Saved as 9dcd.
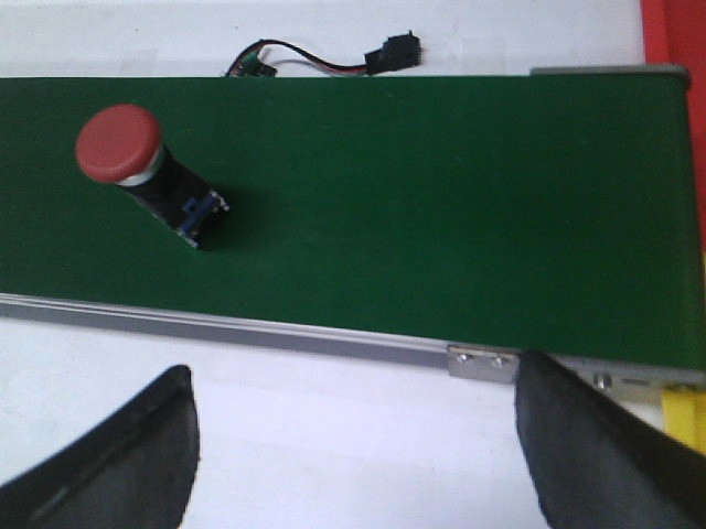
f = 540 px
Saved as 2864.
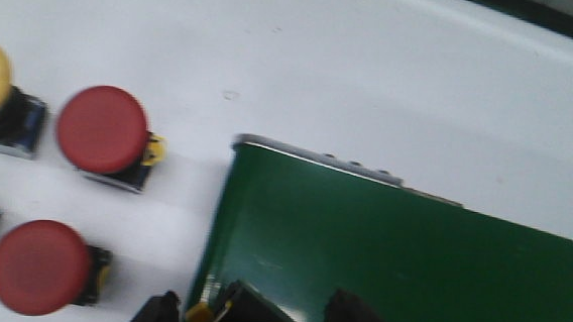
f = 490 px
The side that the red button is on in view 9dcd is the left.
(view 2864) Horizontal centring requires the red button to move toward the right.
